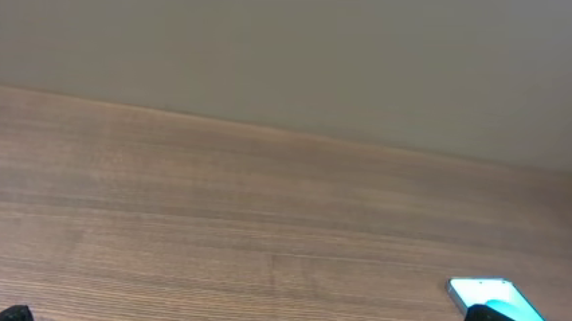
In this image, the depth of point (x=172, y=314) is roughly 11.9 inches.
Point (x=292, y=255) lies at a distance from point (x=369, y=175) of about 8.7 inches.
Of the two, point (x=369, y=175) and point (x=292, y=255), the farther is point (x=369, y=175).
